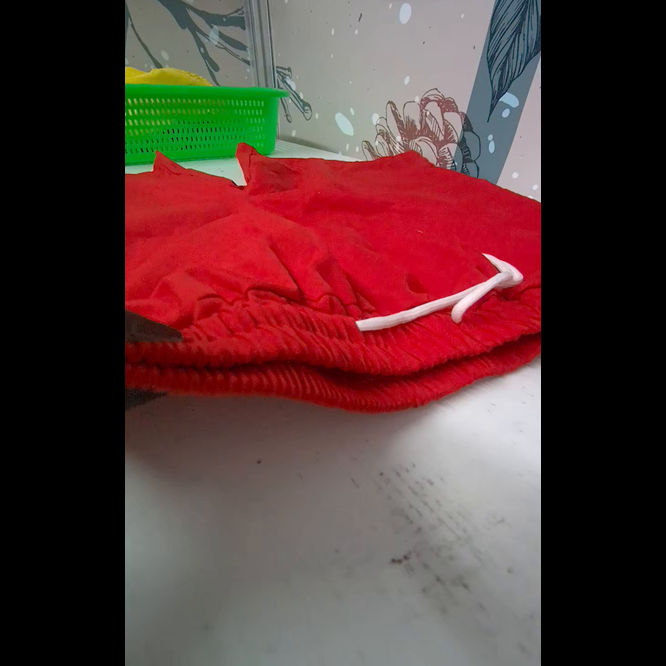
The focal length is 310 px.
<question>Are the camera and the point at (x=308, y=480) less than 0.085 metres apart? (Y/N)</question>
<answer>N</answer>
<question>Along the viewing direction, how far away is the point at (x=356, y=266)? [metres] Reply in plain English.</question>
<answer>The estimated depth of the point at (x=356, y=266) from the camera is 0.211 metres.</answer>
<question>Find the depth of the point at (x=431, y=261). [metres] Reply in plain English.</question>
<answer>Along the camera's viewing axis, the point at (x=431, y=261) is 0.228 metres out.</answer>
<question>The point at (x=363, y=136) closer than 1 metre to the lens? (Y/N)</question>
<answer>Y</answer>
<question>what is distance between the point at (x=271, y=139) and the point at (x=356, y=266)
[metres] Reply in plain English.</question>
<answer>The straight-line distance between the point at (x=271, y=139) and the point at (x=356, y=266) is 0.545 metres.</answer>
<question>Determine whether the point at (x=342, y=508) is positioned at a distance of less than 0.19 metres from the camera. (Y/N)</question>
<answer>Y</answer>
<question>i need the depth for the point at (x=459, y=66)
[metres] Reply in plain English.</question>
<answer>From the viewpoint of this photo, the point at (x=459, y=66) is 0.500 metres away.</answer>
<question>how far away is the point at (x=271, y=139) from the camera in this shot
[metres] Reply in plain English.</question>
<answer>The depth at the point at (x=271, y=139) is 0.631 metres.</answer>
